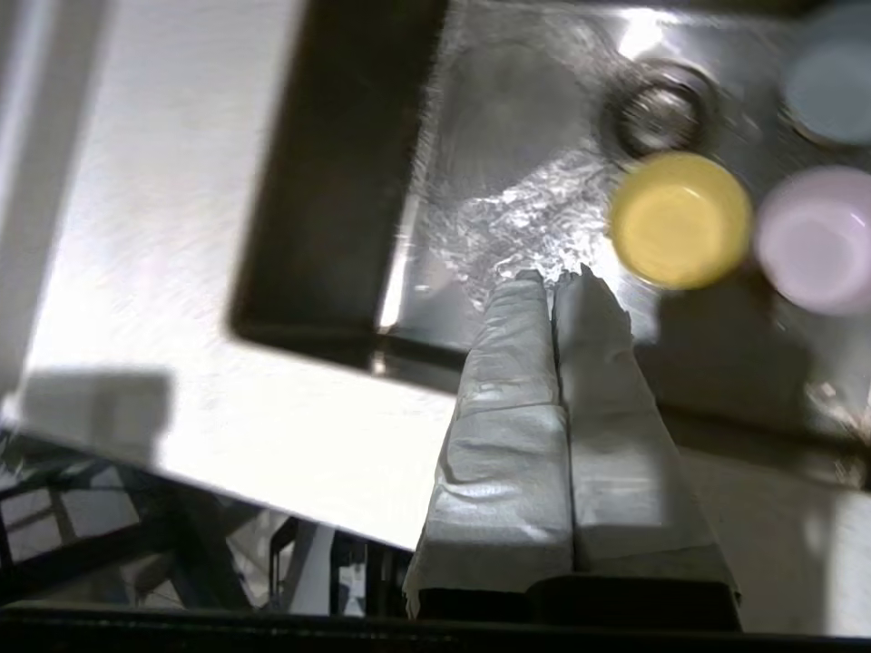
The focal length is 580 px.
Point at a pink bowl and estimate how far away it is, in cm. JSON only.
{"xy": [836, 246], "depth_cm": 50.0}
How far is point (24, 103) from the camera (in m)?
0.40
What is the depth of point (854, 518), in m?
0.30
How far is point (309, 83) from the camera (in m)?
0.42
